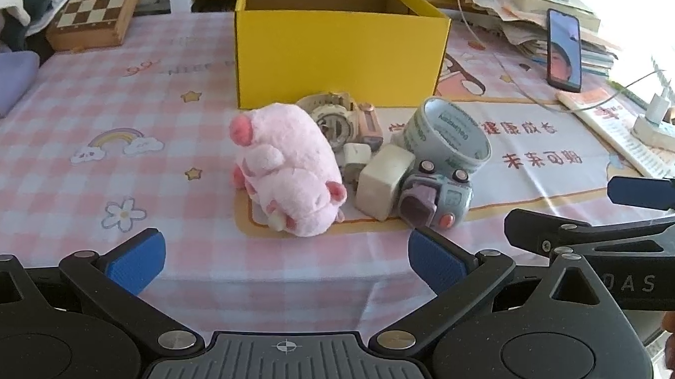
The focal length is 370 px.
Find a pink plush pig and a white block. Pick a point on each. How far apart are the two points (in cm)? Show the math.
Pink plush pig: at (287, 171), depth ≈ 26.2 cm
White block: at (382, 183), depth ≈ 28.0 cm
Offset in the image plane ≈ 7.4 cm
Depth offset = 28.0 - 26.2 = 1.8 cm
Straight-line distance = √(offset in the image plane² + depth offset²) = √(7.4² + 1.8²) = 7.6 cm
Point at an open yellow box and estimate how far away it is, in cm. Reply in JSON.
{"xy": [340, 58], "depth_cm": 39.4}
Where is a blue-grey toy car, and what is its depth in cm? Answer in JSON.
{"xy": [437, 201], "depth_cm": 27.4}
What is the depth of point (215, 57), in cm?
53.8
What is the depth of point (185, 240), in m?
0.276
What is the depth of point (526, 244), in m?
0.142
